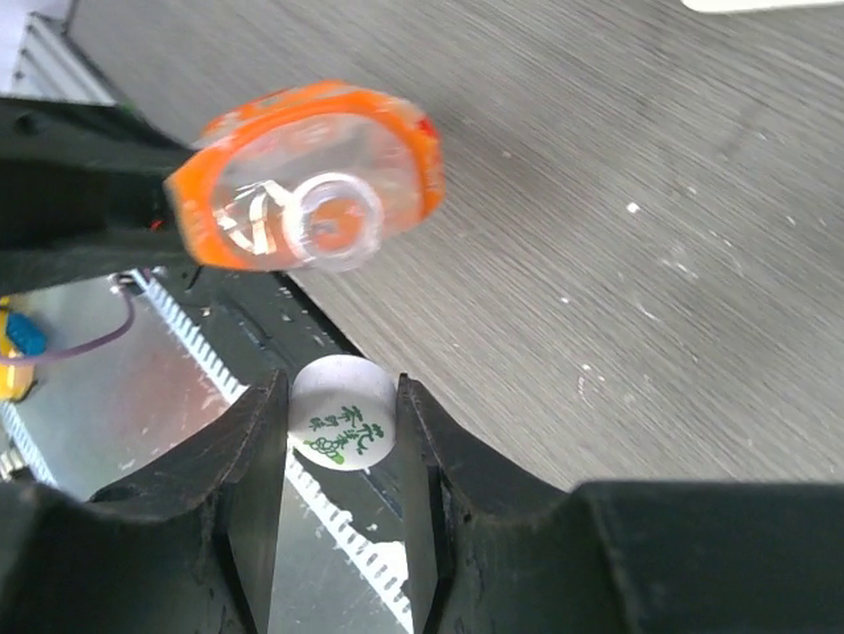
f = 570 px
- Set the gripper width for the orange bottle: how wide is it (cm)?
- Around 10.9 centimeters across.
- Camera-to-orange bottle range (cm)?
- 18.9 centimeters, roughly.
- the depth at the small round white cap (cm)?
- 14.2 centimeters.
